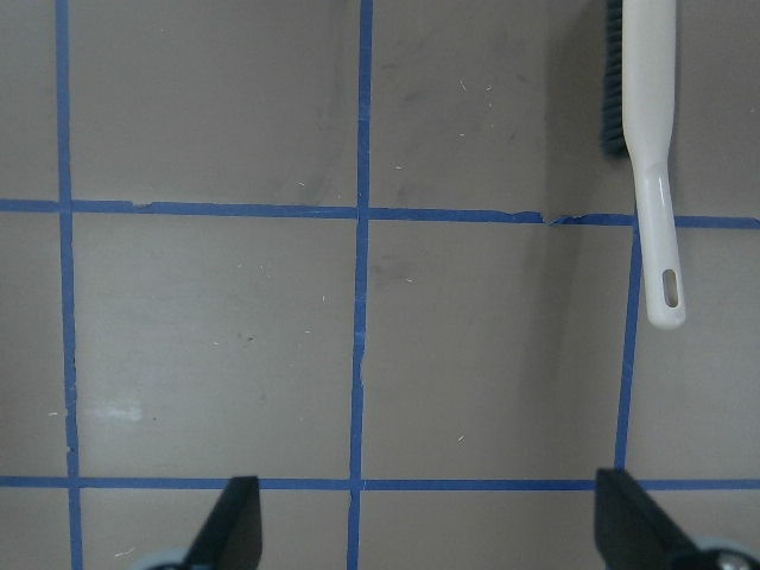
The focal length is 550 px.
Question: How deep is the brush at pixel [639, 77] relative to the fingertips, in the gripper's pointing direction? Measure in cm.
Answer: 26.8cm from the fingertips.

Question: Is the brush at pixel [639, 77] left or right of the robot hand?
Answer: Right!

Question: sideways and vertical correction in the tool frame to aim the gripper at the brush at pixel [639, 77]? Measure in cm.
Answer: Move the gripper 17.6cm to the right and 18.6cm up.

